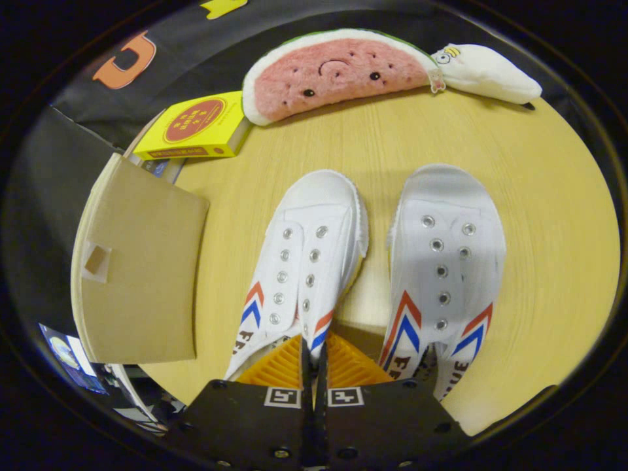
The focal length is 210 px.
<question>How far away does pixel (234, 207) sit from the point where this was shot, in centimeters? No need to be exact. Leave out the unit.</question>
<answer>25</answer>
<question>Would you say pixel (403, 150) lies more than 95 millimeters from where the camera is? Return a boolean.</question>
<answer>true</answer>
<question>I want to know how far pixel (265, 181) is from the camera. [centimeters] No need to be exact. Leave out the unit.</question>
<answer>24</answer>
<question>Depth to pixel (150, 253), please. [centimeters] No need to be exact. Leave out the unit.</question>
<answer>18</answer>
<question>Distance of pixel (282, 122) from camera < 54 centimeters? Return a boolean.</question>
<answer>true</answer>
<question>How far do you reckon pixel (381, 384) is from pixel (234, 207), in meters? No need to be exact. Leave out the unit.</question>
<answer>0.25</answer>
